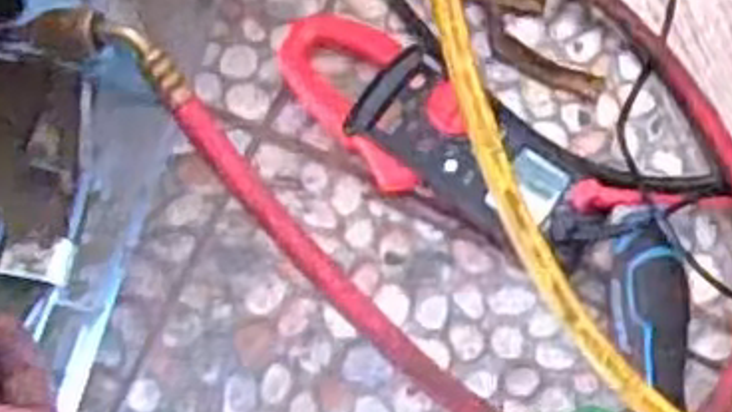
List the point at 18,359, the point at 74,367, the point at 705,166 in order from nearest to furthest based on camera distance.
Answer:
1. the point at 18,359
2. the point at 74,367
3. the point at 705,166

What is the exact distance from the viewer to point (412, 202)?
0.608 m

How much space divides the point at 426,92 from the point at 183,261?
141 mm

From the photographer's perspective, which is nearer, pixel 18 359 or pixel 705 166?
pixel 18 359

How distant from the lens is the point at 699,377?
1.884 ft

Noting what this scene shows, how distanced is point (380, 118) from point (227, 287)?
0.353ft

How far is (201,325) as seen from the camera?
1.974ft

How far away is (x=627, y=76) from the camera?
2.026 ft

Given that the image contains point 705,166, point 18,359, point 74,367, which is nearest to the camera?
point 18,359

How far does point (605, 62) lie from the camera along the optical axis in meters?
0.620

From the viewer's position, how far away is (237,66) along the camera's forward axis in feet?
2.103

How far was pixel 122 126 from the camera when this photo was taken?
20.22 inches

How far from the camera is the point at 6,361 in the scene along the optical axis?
447 mm

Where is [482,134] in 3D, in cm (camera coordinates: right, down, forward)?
(4.4, -2.7, 48.0)

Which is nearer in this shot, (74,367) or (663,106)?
(74,367)

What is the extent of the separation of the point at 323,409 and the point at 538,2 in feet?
0.739

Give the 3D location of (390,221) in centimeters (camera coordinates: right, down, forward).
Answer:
(1.2, 0.8, 60.8)

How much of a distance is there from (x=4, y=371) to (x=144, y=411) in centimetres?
15.0

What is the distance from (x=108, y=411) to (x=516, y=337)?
0.622 ft

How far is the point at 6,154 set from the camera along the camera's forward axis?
1.710ft

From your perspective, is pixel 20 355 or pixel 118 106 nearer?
pixel 20 355

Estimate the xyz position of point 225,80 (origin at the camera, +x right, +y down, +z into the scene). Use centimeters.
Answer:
(-7.0, -6.3, 63.7)
